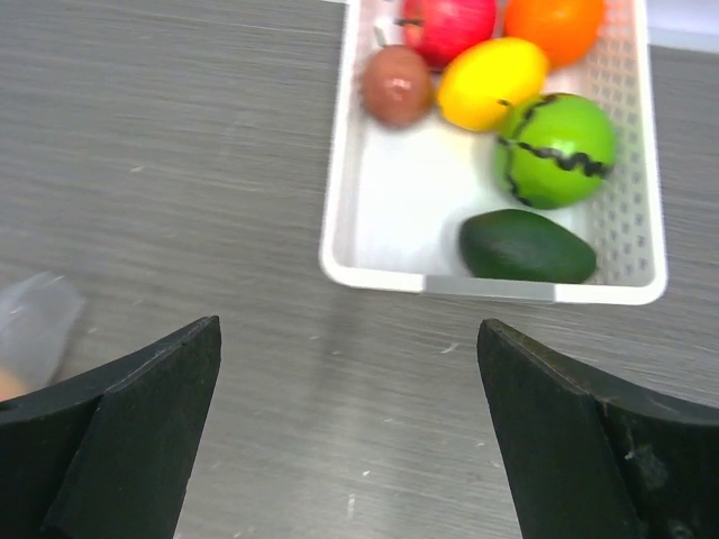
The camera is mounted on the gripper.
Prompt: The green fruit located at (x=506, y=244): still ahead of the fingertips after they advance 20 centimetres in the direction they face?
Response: Nope

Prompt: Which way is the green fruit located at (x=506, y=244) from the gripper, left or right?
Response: The answer is right.

